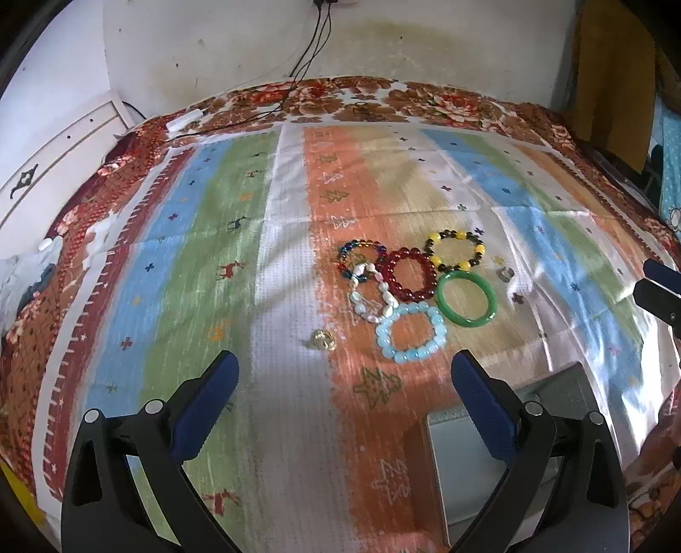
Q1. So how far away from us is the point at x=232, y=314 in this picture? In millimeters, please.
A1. 245 mm

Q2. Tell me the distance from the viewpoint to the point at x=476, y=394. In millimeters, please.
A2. 83 mm

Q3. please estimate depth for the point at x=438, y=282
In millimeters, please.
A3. 277 mm

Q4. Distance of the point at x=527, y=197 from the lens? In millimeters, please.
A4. 411 mm

